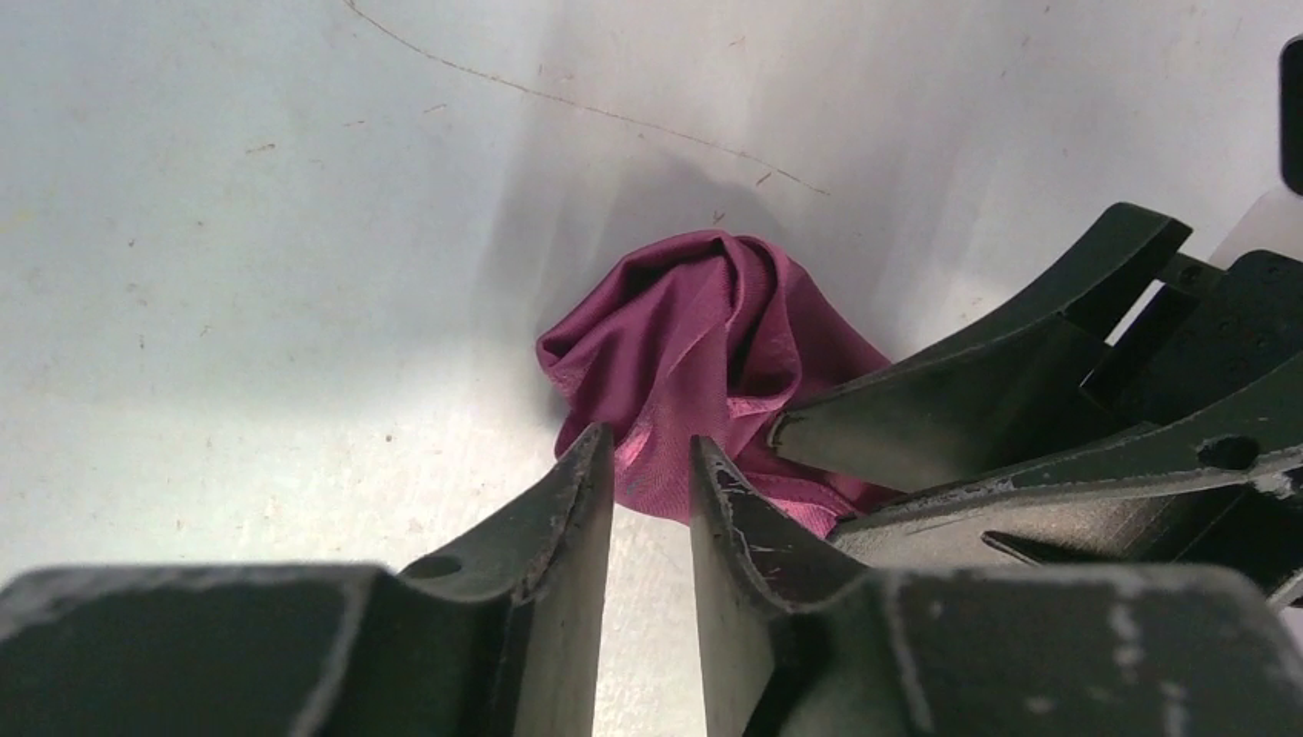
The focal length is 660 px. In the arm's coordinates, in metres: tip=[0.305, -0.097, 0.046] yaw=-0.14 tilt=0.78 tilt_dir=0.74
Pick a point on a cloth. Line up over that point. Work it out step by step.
Cloth: at (702, 338)
Spot straight below the gripper: (605, 422)
Offset right in the picture: about 0.022 m
Offset up in the picture: about 0.020 m
Picture right, in the arm's axes = (cos(yaw), sin(yaw)) = (cos(-0.14), sin(-0.14)) = (0.990, -0.140)
Picture up, in the arm's axes = (-sin(yaw), cos(yaw)) = (0.140, 0.990)
Move = offset right * picture right + offset up * picture up = 0.022 * (0.990, -0.140) + 0.020 * (0.140, 0.990) = (0.025, 0.017) m
New position = tip + move = (0.305, -0.097) + (0.025, 0.017) = (0.330, -0.080) m
Length of the move = sqrt(0.025^2 + 0.017^2) = 0.030 m
Lined up to begin with (within 0.02 m)? 0.030 >= 0.02, so no
